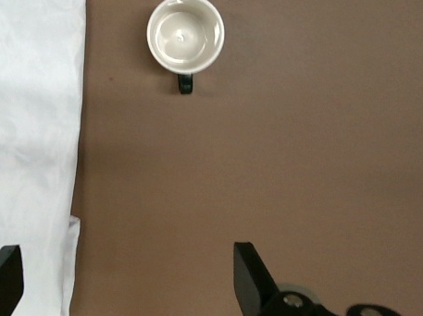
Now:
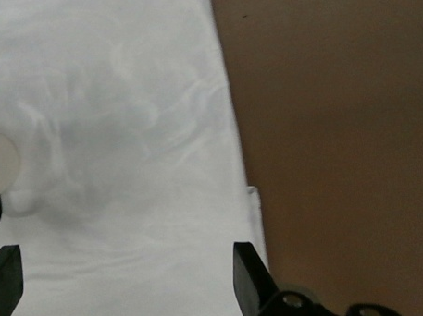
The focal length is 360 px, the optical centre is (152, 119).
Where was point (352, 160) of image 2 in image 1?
[163, 226]
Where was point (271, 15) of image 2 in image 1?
[130, 87]
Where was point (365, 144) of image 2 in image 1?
[177, 217]
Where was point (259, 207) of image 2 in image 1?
[77, 237]
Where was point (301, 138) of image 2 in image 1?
[126, 194]
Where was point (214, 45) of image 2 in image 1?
[75, 95]
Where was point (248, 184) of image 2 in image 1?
[73, 217]
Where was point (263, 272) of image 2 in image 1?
on the gripper
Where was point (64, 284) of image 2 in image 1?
out of view
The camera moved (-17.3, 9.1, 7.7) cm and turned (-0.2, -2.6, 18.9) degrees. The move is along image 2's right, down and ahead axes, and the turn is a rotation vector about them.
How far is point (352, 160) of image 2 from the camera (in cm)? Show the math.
Match in image 1: (163, 226)
Lens distortion: small
Corrected for the turn = (163, 226) rotated by (0.2, 2.6, -18.9) degrees = (213, 213)
Parallax in x = 213 - 352 = -139 px
Pixels from centre = 213 - 152 = 61 px
Depth = (focal length × move right - pixels from centre × move ahead) / parallax = (360 × (-17.3) - 61 × 7.7) / (-139) = (-6228 - 469.7) / (-139) = -6697.7 / (-139) = 48.2 cm
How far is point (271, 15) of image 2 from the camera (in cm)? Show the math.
Match in image 1: (130, 87)
Lens distortion: small
Corrected for the turn = (130, 87) rotated by (0.2, 2.6, -18.9) degrees = (137, 92)
Parallax in x = 137 - 271 = -134 px
Pixels from centre = 137 - 152 = -15 px
Depth = (focal length × move right - pixels from centre × move ahead) / parallax = (360 × (-17.3) - (-15) × 7.7) / (-134) = (-6228 - (-115.5)) / (-134) = -6112.5 / (-134) = 45.6 cm
